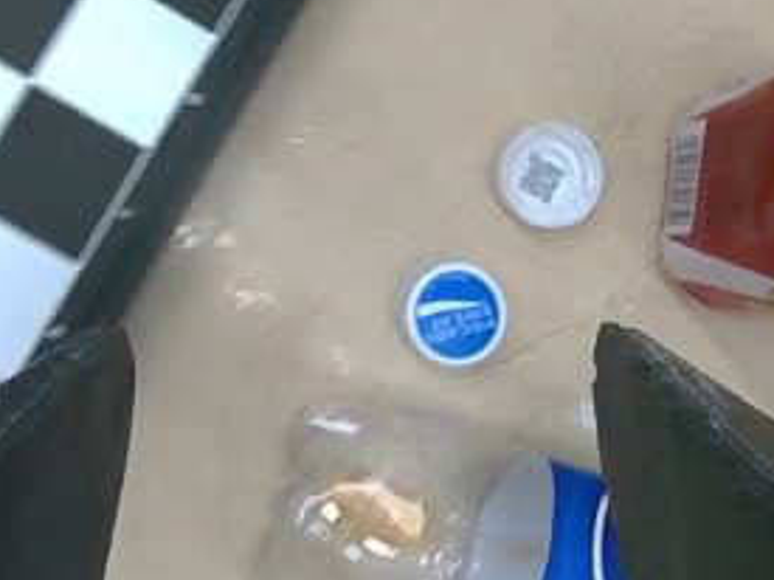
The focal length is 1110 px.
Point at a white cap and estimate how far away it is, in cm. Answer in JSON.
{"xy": [553, 173], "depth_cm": 32.4}
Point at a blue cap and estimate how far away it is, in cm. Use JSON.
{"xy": [457, 302], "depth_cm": 31.1}
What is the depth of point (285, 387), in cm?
31.5
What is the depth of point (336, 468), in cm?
31.6
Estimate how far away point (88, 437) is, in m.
0.13
